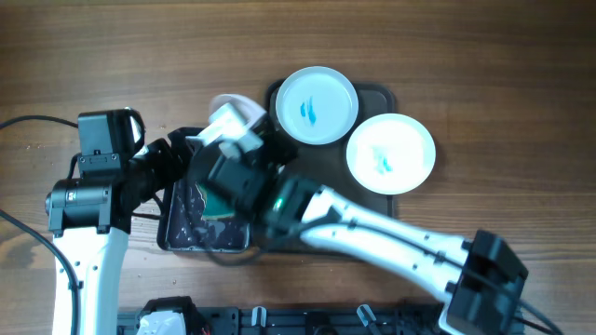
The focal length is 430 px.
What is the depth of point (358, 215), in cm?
47.5
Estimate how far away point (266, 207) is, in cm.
51.4
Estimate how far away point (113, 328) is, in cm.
44.4
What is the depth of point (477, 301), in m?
0.402
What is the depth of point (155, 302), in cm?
70.5
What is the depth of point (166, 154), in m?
0.627
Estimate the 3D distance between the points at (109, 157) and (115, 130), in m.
0.037
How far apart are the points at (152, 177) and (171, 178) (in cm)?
4.4
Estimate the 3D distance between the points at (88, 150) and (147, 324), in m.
0.292
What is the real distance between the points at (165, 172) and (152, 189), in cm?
3.9
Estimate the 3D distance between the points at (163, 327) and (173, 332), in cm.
2.2
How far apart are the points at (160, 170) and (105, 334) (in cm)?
25.5
